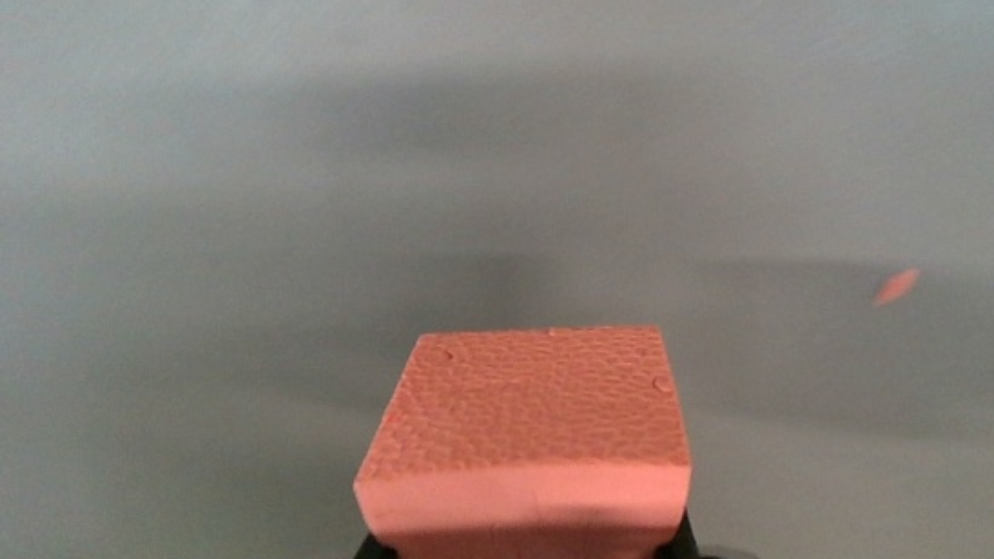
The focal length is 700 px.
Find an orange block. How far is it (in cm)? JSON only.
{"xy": [521, 478], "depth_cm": 11.9}
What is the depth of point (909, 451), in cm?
27.8
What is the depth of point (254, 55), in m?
0.285
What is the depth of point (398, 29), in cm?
27.0
